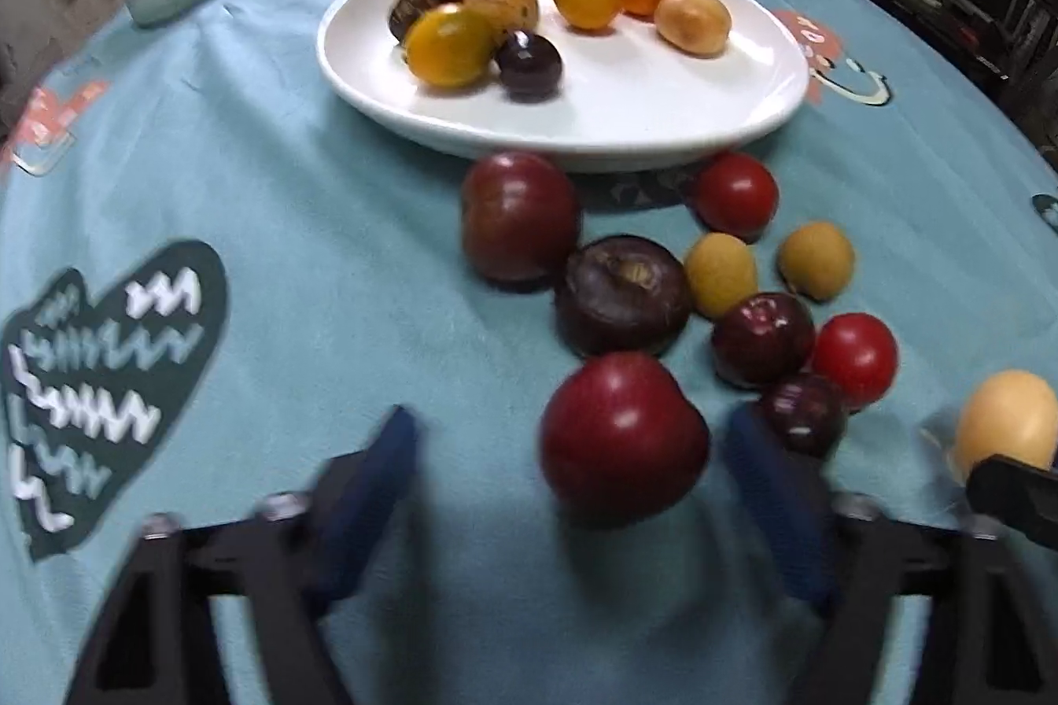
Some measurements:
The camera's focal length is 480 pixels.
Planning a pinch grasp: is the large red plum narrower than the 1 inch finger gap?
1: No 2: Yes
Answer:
1
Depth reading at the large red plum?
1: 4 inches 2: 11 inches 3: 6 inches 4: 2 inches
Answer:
1
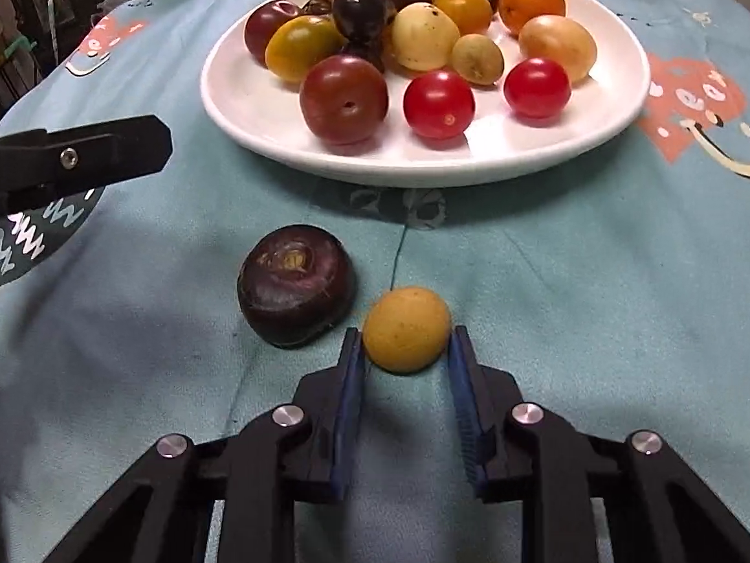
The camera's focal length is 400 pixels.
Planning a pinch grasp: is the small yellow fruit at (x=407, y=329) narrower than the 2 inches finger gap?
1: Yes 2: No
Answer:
1
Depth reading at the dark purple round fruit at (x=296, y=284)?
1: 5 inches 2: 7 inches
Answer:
1
